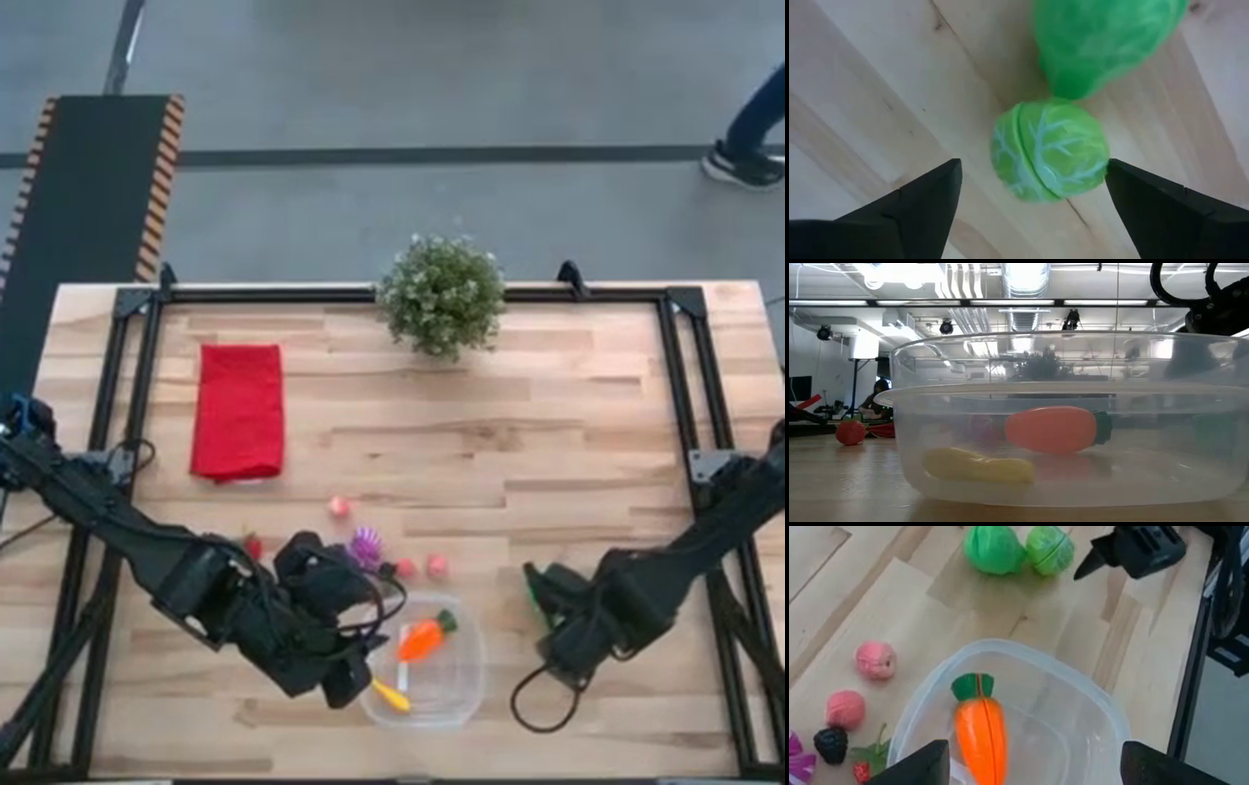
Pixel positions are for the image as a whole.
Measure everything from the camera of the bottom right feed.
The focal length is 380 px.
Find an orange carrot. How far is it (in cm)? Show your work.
Pixel: (980, 736)
Edges: (956, 735), (1006, 730)
Apparent span = √((1006 - 956)² + (735 - 730)²) = 50 px
Physical span ≈ 3.8 cm
Depth = focal length · physical span / apparent span = 380 · 3.8 / 50 = 28.9 cm
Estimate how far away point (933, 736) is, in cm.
30.8
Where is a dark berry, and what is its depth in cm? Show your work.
Pixel: (831, 746)
Edges: (831, 727), (831, 764)
Apparent span = 764 - 727 = 37 px
Physical span ≈ 2.7 cm
Depth = focal length · physical span / apparent span = 380 · 2.7 / 37 = 27.7 cm
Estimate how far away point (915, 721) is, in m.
0.267
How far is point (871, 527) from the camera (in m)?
0.361
